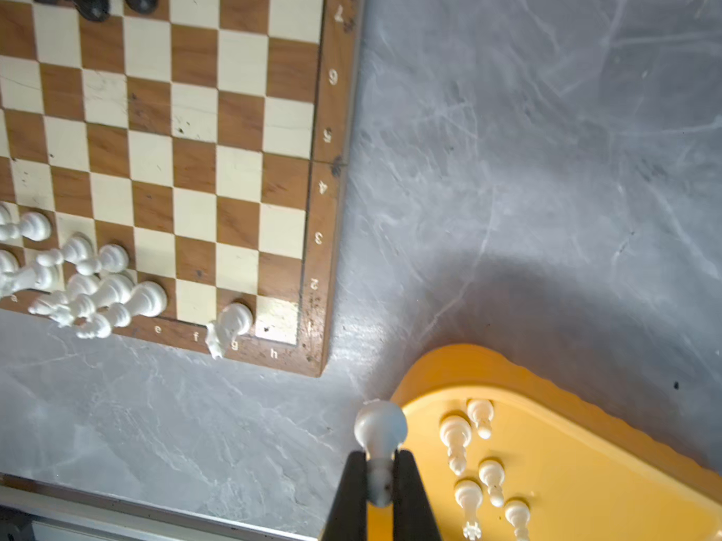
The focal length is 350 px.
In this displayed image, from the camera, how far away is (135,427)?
278mm

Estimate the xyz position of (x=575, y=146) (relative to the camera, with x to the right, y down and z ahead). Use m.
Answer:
(0.109, -0.059, 0.173)

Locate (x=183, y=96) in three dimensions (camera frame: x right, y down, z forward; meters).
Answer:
(-0.092, -0.085, 0.188)

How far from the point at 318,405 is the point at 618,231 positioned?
20.6cm

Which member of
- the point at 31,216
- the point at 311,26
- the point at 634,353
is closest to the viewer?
the point at 311,26

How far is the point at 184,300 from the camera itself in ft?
0.724

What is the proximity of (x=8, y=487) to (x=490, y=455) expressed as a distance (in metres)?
0.419

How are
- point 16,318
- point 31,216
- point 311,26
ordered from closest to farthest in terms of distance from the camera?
point 311,26 → point 31,216 → point 16,318

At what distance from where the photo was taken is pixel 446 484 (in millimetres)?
236

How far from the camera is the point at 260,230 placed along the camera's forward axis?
7.84 inches

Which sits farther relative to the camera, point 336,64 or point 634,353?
point 634,353

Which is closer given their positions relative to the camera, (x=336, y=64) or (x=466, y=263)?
(x=336, y=64)

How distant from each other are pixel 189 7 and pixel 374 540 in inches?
11.32

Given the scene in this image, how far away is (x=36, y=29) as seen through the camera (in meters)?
0.193

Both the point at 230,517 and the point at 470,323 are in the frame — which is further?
the point at 230,517

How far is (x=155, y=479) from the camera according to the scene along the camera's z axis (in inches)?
11.41

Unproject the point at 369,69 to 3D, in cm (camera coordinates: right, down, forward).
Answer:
(0.5, -9.7, 18.2)

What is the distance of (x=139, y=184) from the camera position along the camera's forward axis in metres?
0.206

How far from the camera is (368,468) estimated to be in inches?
3.59

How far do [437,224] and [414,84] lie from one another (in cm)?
6.9

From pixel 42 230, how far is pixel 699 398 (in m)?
0.396

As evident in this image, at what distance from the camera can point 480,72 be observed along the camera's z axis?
0.172m

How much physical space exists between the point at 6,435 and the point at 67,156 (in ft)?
0.807
